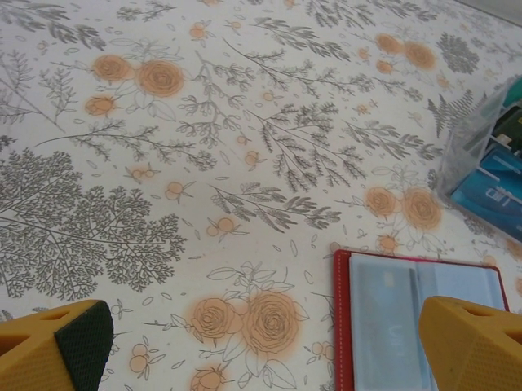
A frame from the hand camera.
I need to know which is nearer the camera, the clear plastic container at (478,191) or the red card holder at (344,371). the red card holder
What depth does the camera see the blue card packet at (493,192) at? 0.276 metres
